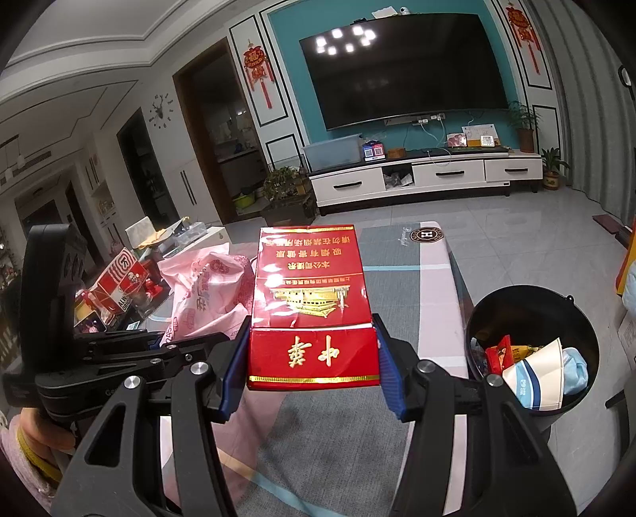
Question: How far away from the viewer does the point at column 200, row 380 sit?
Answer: 6.7 centimeters

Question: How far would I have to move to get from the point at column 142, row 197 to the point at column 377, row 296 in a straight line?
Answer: 438.6 centimeters

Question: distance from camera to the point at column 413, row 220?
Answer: 159.7 centimeters

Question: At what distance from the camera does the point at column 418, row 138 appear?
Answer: 178.4 centimeters

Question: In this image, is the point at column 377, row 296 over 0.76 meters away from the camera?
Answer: nope

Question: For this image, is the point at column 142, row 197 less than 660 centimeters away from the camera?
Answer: yep

